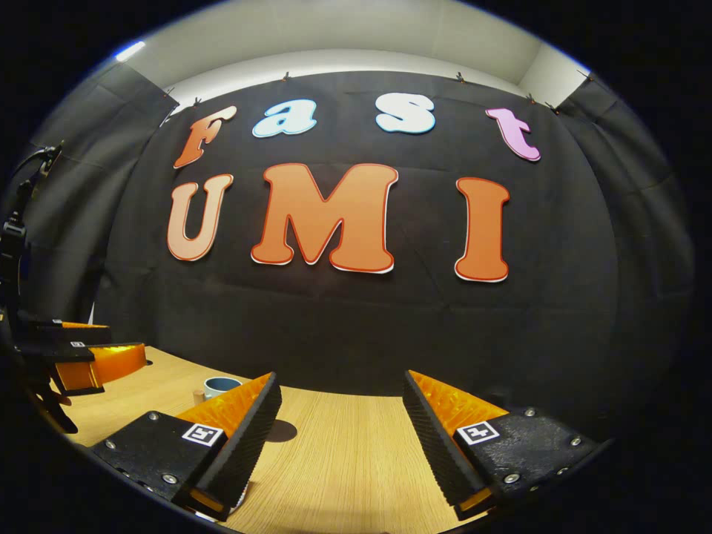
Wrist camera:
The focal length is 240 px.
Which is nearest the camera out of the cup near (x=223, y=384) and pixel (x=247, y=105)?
The cup near (x=223, y=384).
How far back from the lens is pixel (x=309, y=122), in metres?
0.60 metres.
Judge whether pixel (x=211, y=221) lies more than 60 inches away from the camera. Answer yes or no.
No.
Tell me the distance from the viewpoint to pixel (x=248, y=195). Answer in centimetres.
59 centimetres.
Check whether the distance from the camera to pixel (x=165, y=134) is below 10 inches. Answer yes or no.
No.
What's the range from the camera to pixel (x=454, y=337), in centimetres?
51 centimetres.
